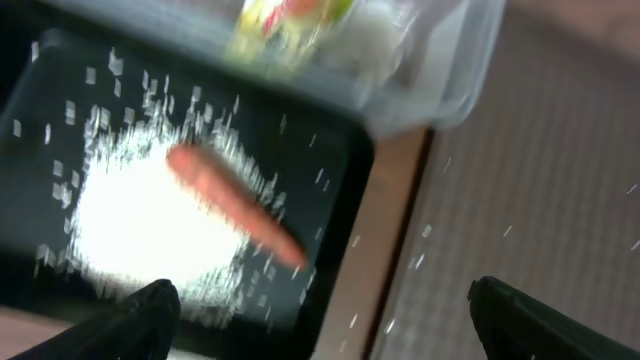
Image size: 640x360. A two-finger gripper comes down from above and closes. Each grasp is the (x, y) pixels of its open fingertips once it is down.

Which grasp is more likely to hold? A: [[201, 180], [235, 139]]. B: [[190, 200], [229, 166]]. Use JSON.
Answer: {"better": "B", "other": "finger_hits_object"}

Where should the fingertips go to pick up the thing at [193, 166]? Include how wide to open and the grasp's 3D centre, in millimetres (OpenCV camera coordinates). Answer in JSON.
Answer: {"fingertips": [[222, 233], [261, 189]], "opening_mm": 44, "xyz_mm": [-60, 23, 246]}

